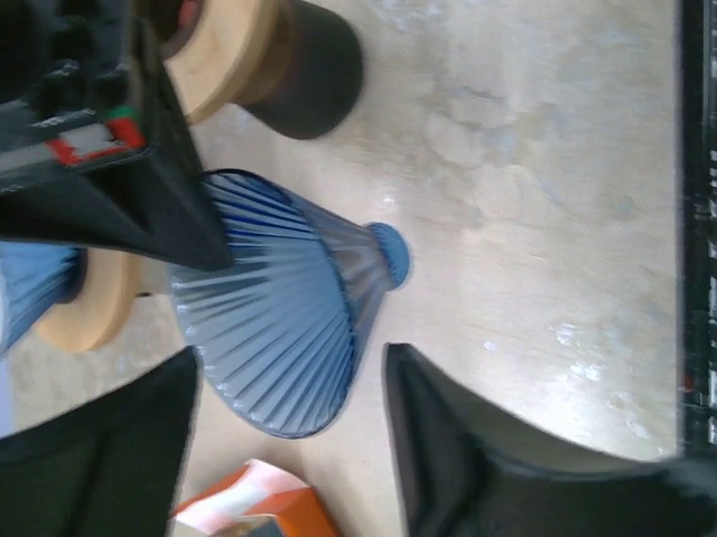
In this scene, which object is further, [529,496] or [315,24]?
[315,24]

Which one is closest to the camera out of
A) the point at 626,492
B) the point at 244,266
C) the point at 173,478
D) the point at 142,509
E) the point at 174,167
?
the point at 626,492

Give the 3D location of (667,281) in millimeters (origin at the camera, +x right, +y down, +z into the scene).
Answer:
(161, 7, 261)

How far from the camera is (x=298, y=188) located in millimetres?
364

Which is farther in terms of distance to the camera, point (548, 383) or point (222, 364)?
point (548, 383)

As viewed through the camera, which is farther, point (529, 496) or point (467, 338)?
point (467, 338)

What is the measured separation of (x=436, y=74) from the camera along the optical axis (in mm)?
311

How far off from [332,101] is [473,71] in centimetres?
9.1

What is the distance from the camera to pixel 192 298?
0.195 metres

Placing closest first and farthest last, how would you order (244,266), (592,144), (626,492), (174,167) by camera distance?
(626,492) → (174,167) → (244,266) → (592,144)

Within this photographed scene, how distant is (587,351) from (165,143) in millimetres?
250

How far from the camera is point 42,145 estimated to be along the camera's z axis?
0.341ft

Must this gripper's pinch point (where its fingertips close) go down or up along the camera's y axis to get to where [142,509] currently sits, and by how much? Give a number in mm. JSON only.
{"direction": "down", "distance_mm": 24}

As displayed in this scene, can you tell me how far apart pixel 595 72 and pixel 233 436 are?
375mm

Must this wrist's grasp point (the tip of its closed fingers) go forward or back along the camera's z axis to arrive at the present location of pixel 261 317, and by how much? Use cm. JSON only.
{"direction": "forward", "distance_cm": 4.6}

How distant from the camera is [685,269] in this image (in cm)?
25.7

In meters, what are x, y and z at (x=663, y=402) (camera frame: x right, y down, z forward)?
(0.162, 0.071, 0.265)

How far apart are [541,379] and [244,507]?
10.00 inches

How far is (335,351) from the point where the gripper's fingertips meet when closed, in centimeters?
3.1

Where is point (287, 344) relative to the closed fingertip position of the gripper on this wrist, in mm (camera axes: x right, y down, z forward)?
(-10, 4, 41)

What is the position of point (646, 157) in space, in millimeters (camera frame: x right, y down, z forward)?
(151, -59, 262)

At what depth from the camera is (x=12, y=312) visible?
0.707 feet

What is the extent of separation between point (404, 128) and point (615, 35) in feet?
0.410

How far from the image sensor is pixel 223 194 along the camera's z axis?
0.179 metres

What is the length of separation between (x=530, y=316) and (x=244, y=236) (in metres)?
0.185

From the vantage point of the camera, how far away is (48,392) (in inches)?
21.54

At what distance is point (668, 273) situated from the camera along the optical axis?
26.1cm
